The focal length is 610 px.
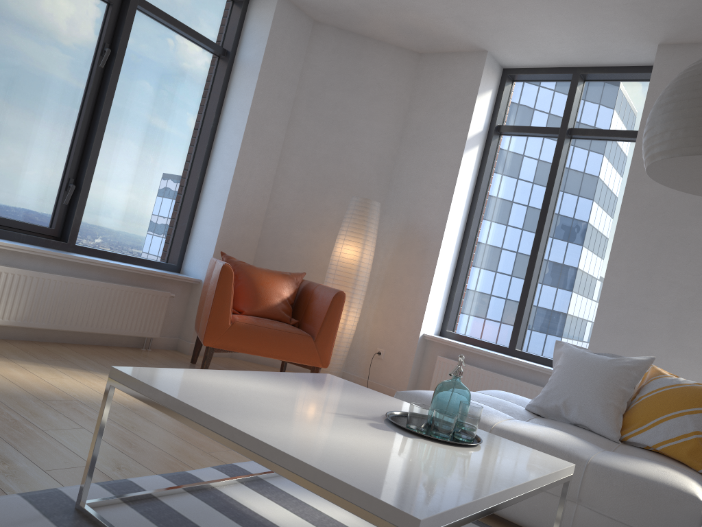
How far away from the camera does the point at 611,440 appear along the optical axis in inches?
113

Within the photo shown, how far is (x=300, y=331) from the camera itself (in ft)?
13.5

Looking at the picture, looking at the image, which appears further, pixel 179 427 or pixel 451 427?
pixel 179 427

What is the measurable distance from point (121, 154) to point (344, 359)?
7.67ft

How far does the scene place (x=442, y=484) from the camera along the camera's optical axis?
1.44 m

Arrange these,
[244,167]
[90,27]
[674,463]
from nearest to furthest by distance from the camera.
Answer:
1. [674,463]
2. [90,27]
3. [244,167]

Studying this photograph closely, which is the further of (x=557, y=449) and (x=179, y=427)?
(x=179, y=427)

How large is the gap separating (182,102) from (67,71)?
0.95 m

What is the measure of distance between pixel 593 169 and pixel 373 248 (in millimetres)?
1864

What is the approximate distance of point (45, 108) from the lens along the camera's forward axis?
13.4 feet

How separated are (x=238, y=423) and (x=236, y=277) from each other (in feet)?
9.25

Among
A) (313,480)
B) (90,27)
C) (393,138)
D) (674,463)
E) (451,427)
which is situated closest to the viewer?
(313,480)

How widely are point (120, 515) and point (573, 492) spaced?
1.67m

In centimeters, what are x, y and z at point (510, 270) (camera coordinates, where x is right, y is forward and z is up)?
(134, 510, -6)

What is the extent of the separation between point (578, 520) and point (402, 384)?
8.74 feet

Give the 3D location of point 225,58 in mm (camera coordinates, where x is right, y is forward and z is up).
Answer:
(-1054, 5094, 1715)

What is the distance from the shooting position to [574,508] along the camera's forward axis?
238 cm

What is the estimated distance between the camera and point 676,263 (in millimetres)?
3975

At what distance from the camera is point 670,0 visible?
3713 millimetres

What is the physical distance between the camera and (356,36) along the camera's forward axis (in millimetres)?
5340

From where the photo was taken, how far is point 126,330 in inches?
173

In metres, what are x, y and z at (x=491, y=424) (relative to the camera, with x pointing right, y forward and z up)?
(0.62, 2.67, -0.71)

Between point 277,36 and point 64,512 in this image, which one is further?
point 277,36
